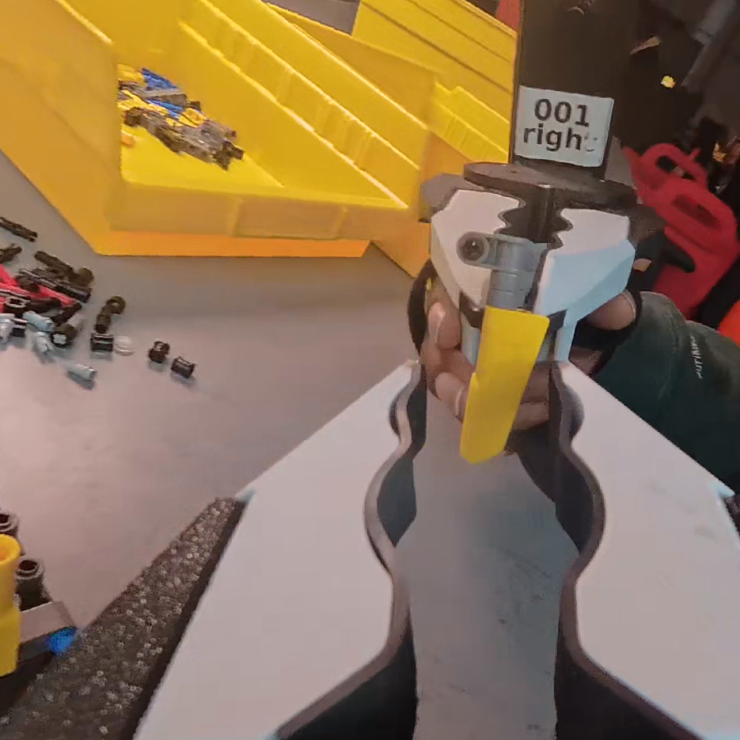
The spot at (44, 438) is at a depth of 0.254 meters.
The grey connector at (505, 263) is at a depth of 0.144 meters.
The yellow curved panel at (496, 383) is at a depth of 0.149 meters.
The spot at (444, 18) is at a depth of 0.739 meters.
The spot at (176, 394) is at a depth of 0.299 meters.
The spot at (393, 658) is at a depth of 0.069 meters.
